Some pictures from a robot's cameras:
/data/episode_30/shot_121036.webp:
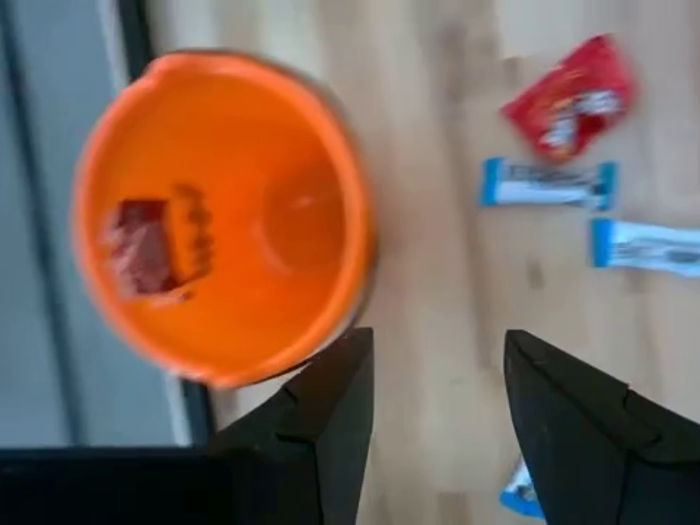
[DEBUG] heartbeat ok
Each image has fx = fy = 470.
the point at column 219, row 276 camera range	34.5 centimetres
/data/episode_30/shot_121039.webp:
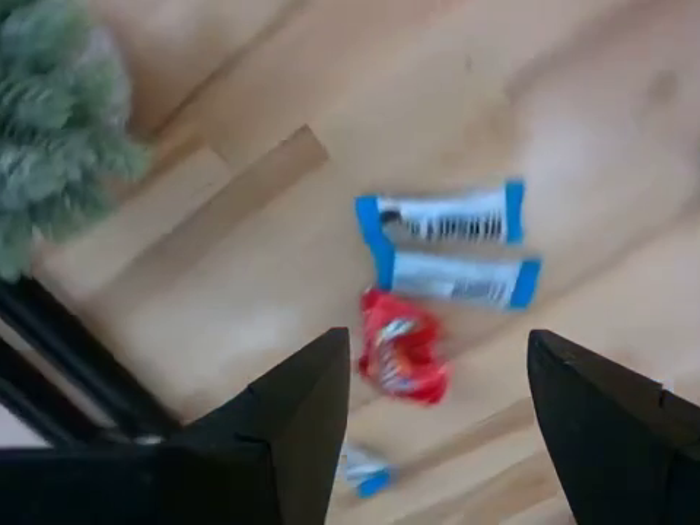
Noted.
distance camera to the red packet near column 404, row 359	28.0 centimetres
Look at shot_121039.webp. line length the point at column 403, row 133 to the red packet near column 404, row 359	13.0 centimetres
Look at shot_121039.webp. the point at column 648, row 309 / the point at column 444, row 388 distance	13.3 centimetres
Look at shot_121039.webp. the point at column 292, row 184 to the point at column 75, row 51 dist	11.5 centimetres
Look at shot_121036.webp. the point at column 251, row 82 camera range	24.3 centimetres
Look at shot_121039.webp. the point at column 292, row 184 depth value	27.3 centimetres
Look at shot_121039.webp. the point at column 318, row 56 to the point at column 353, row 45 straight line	1.9 centimetres
